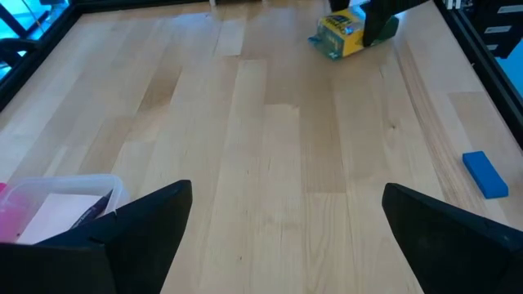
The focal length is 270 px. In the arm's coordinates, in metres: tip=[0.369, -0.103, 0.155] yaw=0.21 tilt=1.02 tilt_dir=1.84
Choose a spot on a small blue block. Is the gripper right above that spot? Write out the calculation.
Small blue block: at (485, 173)
Spot straight below the gripper: (292, 281)
Error right in the image ≈ 0.202 m
Error up in the image ≈ 0.094 m
Image right, in the arm's axes = (cos(yaw), sin(yaw)) = (cos(0.21), sin(0.21)) = (0.978, 0.208)
Image up, in the arm's axes = (-sin(yaw), cos(yaw)) = (-0.208, 0.978)
Move = error right × image right + error up × image up = 0.202 × (0.978, 0.208) + 0.094 × (-0.208, 0.978) = (0.178, 0.134) m
Goal = tip + move = (0.369, -0.103) + (0.178, 0.134) = (0.547, 0.031) m
Distance to move = √(0.178² + 0.134²) = 0.223 m
Lined up (within 0.02 m)? 0.223 ≥ 0.02, so no
